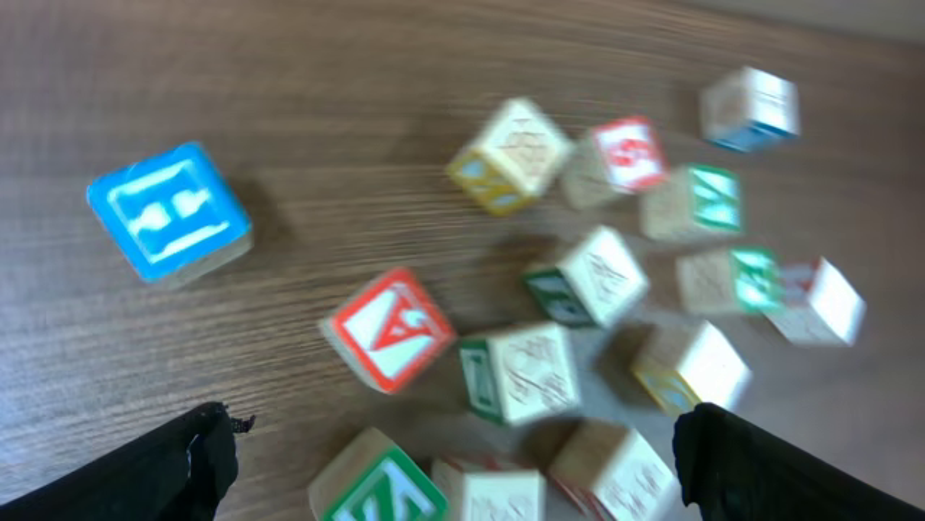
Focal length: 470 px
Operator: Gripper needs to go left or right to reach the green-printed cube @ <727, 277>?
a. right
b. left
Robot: a
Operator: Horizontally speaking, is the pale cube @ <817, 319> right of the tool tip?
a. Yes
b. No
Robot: a
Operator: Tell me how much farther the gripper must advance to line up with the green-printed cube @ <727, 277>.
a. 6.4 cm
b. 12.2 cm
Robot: b
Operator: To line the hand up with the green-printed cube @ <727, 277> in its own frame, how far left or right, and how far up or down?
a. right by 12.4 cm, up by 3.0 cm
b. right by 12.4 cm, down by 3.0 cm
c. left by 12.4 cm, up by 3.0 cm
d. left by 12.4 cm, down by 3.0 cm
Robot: b
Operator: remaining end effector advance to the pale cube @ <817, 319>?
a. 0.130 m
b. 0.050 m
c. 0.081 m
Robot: a
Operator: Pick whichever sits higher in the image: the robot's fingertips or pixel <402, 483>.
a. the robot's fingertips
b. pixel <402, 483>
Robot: a
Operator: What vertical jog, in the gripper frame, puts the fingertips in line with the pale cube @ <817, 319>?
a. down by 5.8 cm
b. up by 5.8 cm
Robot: a
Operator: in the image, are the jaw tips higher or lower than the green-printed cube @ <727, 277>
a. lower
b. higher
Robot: a
